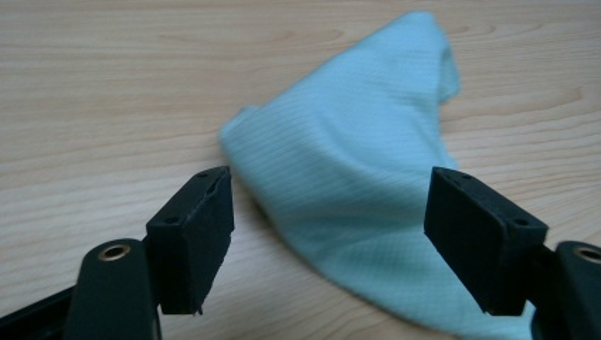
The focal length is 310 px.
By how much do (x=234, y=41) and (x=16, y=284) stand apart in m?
0.188

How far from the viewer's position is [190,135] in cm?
17.1

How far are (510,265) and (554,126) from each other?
0.212 meters

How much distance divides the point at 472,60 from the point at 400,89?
5.87 inches

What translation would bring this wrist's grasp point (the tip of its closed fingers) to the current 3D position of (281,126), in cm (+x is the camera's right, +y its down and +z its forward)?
(-1.8, -2.6, 1.8)

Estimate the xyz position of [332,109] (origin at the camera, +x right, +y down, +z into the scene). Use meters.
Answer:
(0.014, -0.028, 0.140)

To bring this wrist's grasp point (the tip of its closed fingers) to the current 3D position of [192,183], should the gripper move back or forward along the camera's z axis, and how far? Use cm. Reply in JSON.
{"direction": "back", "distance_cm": 2.7}

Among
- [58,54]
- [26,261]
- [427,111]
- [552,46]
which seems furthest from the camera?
[552,46]

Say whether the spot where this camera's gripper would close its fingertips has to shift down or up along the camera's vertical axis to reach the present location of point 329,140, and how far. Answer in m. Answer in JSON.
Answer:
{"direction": "up", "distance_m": 0.020}

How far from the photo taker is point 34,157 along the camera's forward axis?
5.87 inches

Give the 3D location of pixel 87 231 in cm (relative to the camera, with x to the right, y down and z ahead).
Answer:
(-9.2, 2.7, 13.2)

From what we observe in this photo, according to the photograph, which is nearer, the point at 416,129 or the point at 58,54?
the point at 416,129

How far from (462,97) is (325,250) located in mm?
169

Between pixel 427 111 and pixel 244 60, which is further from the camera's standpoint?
pixel 244 60

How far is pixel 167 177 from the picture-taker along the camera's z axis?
6.04 inches

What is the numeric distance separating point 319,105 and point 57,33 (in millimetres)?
197

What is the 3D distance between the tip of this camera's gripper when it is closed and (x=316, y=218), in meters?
0.024

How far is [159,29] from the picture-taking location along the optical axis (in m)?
0.226

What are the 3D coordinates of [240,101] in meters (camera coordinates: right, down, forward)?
(-0.038, -0.043, 0.193)

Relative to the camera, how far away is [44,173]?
0.477ft

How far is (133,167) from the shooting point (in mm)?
154

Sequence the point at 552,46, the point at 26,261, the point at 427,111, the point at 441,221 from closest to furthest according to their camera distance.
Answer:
the point at 441,221
the point at 26,261
the point at 427,111
the point at 552,46

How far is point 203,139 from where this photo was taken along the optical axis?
17.1 cm

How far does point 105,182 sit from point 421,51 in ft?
0.580

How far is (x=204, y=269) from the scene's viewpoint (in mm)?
77

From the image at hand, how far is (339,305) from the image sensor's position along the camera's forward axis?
12.9 cm
